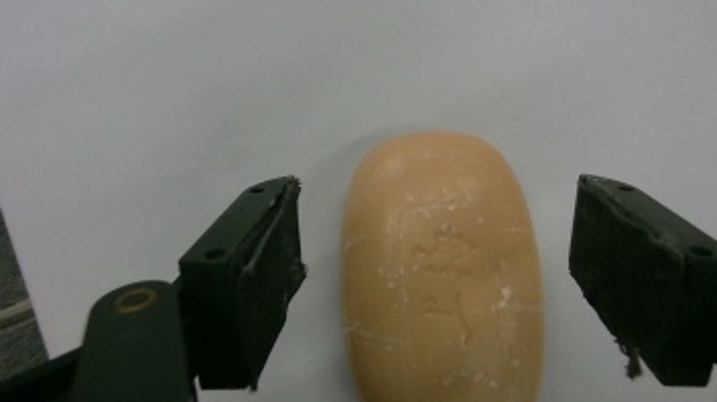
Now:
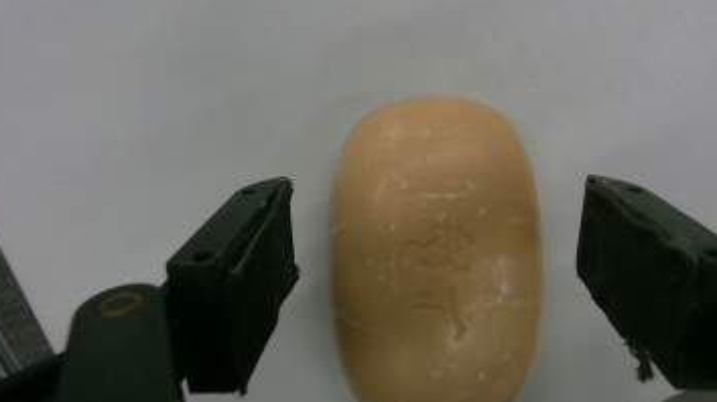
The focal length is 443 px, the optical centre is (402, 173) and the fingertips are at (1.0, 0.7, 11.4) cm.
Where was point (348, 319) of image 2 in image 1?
[360, 331]
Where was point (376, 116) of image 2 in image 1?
[381, 148]
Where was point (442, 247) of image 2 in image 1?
[445, 253]
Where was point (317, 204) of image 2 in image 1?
[330, 232]
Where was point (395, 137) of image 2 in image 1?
[399, 159]
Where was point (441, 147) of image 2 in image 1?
[440, 165]
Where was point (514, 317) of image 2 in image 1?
[519, 322]
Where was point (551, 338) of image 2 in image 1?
[554, 349]
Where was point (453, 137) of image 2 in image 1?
[450, 157]
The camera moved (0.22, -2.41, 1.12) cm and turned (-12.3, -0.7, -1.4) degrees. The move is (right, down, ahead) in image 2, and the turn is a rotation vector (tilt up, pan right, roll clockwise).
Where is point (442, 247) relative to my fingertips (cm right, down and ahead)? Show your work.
In image 1: (445, 253)
Lens distortion: small
Corrected for the turn = (445, 253) rotated by (12.3, 0.7, 1.4) degrees = (449, 158)
Parallax in y = 158 - 247 = -89 px
Pixels from centre = 158 - 173 = -15 px
Depth = (focal length * move down - pixels from centre * move ahead) / parallax = (443 * (-2.41) - (-15) * 1.12) / (-89) = (-1067.63 - (-16.8)) / (-89) = -1050.83 / (-89) = 11.8 cm
Right of the camera = (x - centre x) * depth / focal length = (442 - 402) * 11.8 / 443 = 1.1 cm
Down from the camera = (y - centre y) * depth / focal length = (247 - 173) * 11.8 / 443 = 2.0 cm
From the fingertips = (right, down, depth) - fingertips = (1.1, 2.0, 11.8) - (1.0, 0.7, 11.4) = (0.1, 1.3, 0.4) cm
Is that point where the fingertips would close? maybe
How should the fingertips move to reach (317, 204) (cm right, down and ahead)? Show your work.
In image 1: (330, 232)
Lens distortion: small
Corrected for the turn = (330, 232) rotated by (12.3, 0.7, 1.4) degrees = (336, 135)
Parallax in y = 135 - 204 = -69 px
Pixels from centre = 135 - 173 = -38 px
Depth = (focal length * move down - pixels from centre * move ahead) / parallax = (443 * (-2.41) - (-38) * 1.12) / (-69) = (-1067.63 - (-42.56)) / (-69) = -1025.07 / (-69) = 14.9 cm
Right of the camera = (x - centre x) * depth / focal length = (317 - 402) * 14.9 / 443 = -2.9 cm
Down from the camera = (y - centre y) * depth / focal length = (204 - 173) * 14.9 / 443 = 1.0 cm
From the fingertips = (right, down, depth) - fingertips = (-2.9, 1.0, 14.9) - (1.0, 0.7, 11.4) = (-3.9, 0.3, 3.5) cm
Is that point where the fingertips would close? no
